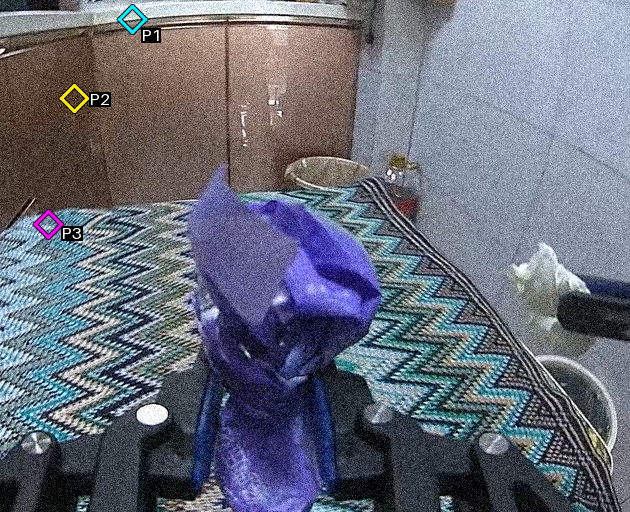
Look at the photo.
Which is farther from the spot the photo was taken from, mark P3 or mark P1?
mark P1

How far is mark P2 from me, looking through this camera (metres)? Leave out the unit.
0.862

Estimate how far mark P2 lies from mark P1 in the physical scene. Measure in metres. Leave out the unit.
0.344

